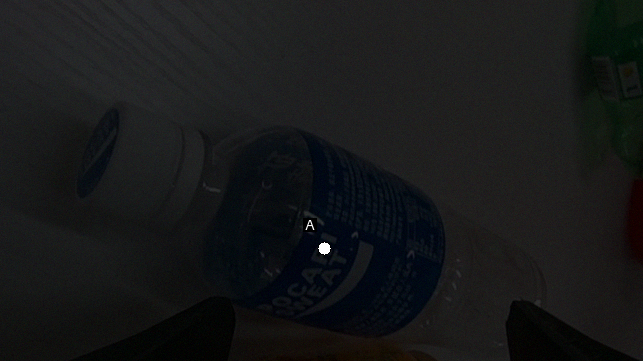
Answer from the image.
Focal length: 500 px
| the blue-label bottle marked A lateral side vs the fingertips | left |
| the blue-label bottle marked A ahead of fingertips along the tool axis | 0.6 cm |
